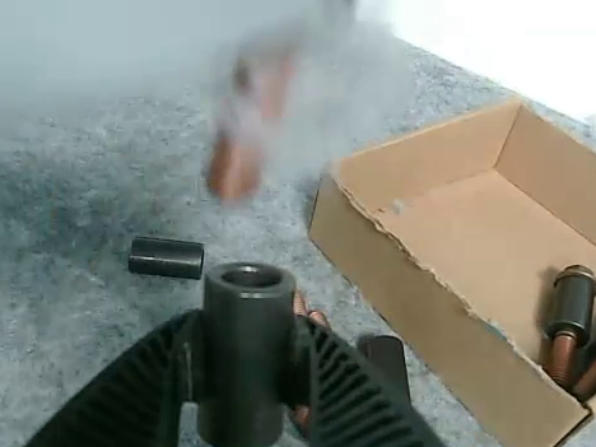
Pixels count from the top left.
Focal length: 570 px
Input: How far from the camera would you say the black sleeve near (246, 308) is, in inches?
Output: Depth: 4.4in.
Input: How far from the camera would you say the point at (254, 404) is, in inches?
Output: Depth: 4.7in.
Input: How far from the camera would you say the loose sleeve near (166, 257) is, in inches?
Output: Depth: 11.2in.
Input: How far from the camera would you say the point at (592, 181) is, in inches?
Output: Depth: 13.6in.
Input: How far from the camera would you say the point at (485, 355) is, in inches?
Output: Depth: 9.5in.
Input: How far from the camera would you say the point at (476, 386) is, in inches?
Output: Depth: 9.8in.
